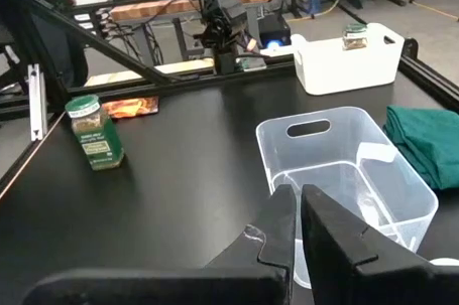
Quick one: fingertip distance to the white bin at [346, 159], in cm? Answer in JSON.

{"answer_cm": 38.2}

